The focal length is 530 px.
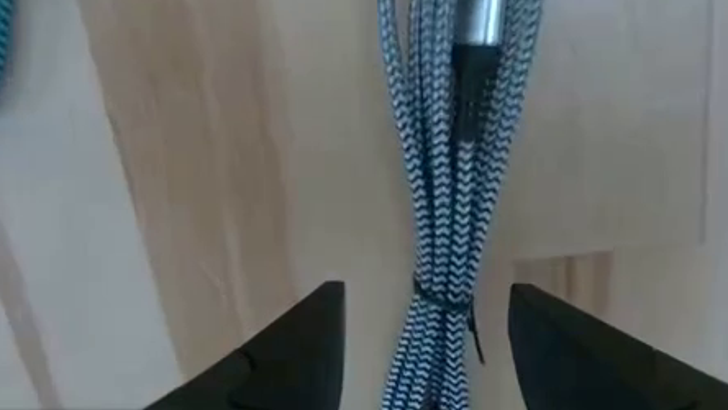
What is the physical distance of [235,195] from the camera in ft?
0.439

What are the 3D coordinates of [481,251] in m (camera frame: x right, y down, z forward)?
(0.026, 0.010, 0.118)

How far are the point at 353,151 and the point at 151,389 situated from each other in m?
0.093

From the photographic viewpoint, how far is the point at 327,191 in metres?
0.130

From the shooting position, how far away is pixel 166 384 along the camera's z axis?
0.506 ft

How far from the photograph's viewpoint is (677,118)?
113 mm

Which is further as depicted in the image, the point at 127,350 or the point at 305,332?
the point at 127,350

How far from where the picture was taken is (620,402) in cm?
6.6

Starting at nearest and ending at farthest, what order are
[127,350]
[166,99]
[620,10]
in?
[620,10] < [166,99] < [127,350]

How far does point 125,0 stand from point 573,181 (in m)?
0.109

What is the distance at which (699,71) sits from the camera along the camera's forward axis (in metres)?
0.110

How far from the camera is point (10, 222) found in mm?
146

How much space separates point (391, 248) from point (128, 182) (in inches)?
2.69

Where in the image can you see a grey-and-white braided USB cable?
(451, 161)

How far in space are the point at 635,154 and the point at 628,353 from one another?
2.30 inches

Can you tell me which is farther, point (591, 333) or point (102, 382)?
point (102, 382)

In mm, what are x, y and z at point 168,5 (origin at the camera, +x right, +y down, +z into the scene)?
(-44, -45, 122)

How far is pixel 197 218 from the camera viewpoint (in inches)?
5.40
